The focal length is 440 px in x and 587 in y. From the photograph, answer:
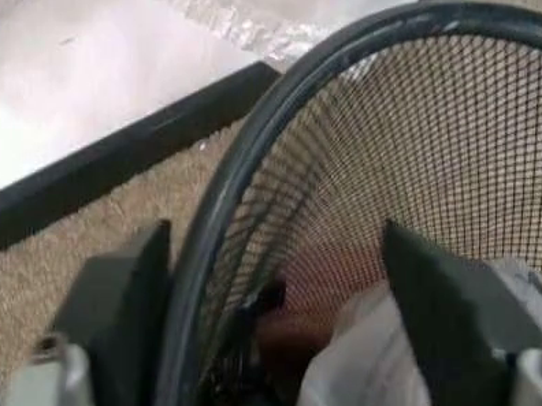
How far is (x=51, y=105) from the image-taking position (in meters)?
0.285

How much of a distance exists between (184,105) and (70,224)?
121mm

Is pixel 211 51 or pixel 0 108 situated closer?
pixel 0 108

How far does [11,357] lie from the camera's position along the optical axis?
1.026 ft

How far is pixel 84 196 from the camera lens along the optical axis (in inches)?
14.21

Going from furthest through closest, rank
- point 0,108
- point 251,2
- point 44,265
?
point 44,265, point 0,108, point 251,2

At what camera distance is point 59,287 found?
1.119 feet

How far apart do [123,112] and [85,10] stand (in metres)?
0.089

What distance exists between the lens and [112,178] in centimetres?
36.9

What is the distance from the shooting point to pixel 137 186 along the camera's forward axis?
0.387m

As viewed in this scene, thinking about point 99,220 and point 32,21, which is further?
point 99,220

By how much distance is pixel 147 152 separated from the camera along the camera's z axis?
1.231 ft

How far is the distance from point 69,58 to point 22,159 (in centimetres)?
7.1

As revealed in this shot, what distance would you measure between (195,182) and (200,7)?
0.661 feet

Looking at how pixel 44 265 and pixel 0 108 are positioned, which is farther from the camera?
pixel 44 265

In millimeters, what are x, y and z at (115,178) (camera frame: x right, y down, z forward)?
(-131, -15, 372)

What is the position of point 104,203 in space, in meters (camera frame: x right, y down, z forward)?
(-0.143, 0.000, 0.376)

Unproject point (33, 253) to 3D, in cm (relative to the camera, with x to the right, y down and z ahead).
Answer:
(-19.0, 3.0, 34.4)

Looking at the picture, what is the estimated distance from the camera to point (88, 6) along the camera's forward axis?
0.830ft

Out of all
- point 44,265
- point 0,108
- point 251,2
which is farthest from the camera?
point 44,265

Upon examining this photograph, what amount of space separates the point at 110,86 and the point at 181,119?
0.255 ft

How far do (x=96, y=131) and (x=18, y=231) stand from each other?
8.7cm

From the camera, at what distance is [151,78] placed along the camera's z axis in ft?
1.087
